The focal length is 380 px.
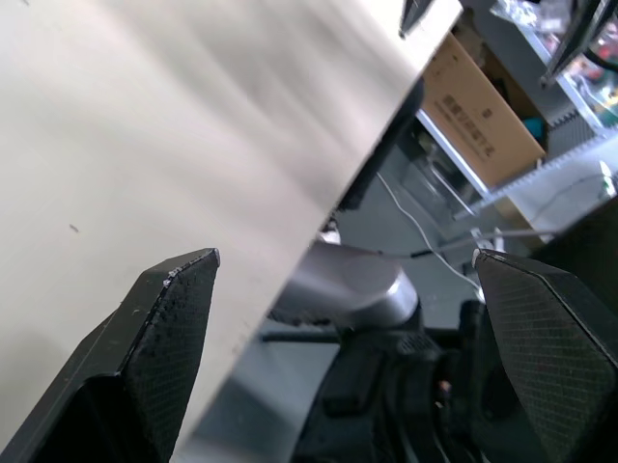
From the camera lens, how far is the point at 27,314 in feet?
0.34

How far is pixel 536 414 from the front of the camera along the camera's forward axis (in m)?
0.07

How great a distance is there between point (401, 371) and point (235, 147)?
8.66 inches

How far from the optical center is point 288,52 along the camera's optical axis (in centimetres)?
24.2

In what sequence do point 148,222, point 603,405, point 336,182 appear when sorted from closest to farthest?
point 603,405 → point 148,222 → point 336,182

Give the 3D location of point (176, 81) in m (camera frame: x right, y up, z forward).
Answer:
(-0.062, 0.068, 0.173)

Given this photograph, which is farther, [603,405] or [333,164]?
[333,164]

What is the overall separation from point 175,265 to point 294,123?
0.498ft

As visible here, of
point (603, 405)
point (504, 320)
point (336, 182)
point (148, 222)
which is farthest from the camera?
point (336, 182)

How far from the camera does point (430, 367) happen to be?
289 mm

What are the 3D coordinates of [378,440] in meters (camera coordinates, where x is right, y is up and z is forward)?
(0.046, -0.147, 0.264)

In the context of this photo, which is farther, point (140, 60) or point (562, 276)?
point (140, 60)

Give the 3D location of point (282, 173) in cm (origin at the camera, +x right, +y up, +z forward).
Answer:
(-1.5, 2.9, 19.1)

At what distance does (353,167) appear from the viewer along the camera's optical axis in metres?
0.23

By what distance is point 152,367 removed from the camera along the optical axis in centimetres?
6.5

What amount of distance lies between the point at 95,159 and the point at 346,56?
0.22 metres

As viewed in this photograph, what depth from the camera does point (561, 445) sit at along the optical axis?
0.220ft

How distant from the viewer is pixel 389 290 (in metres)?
0.38

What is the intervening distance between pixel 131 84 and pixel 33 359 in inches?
4.37

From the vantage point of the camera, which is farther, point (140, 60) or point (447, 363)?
point (447, 363)

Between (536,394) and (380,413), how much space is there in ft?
0.75

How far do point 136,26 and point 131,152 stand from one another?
0.235 ft

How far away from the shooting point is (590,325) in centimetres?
6.2
